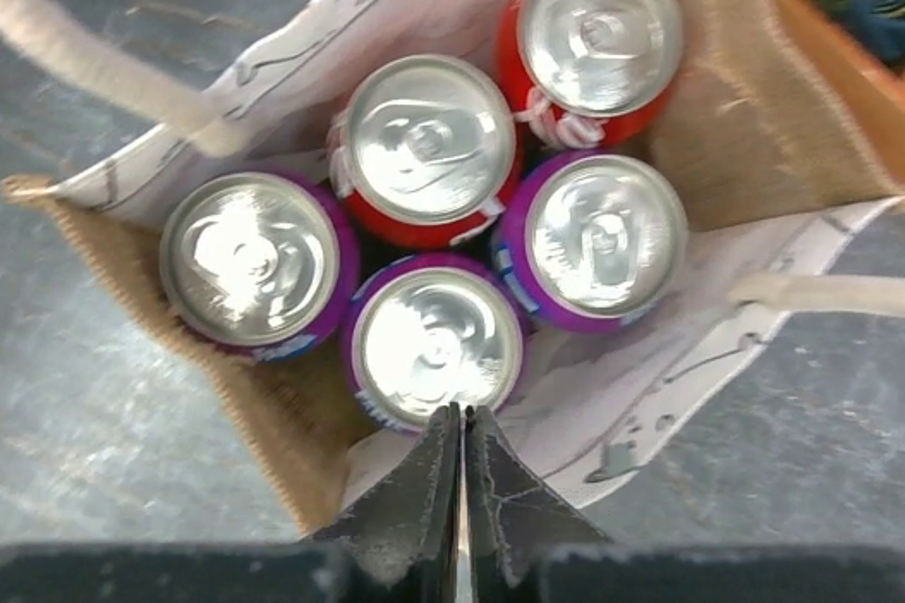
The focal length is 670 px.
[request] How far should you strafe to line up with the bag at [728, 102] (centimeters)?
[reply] 8.6 cm right.
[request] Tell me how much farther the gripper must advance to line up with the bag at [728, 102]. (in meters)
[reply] 0.117 m.
